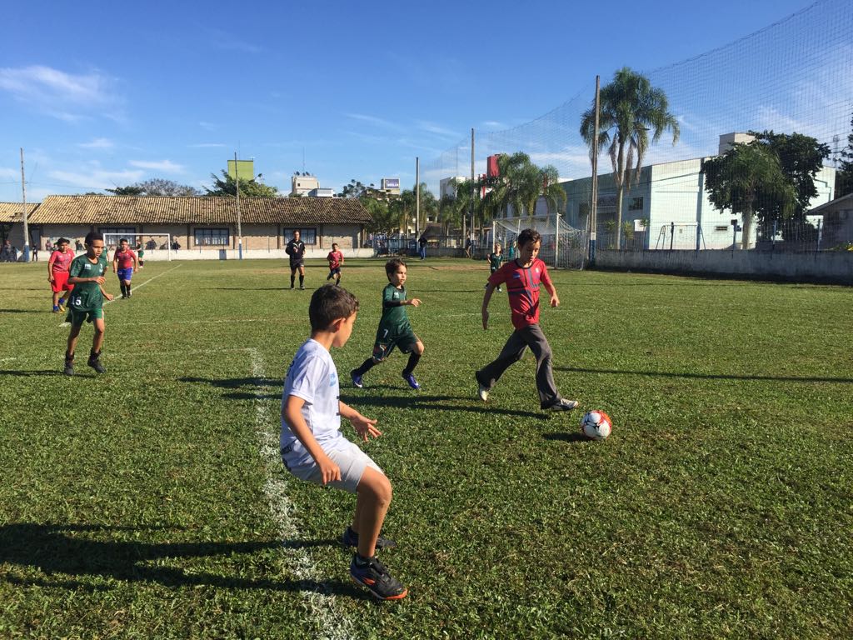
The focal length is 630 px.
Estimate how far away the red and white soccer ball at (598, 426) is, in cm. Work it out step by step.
Endpoints: (580, 425), (612, 425)
Real span ≈ 26.6 cm
Span in the image = 612 - 580 = 32 px
Distance = focal length × real span / span in the image = 630 × 26.6 / 32 = 523.7 cm
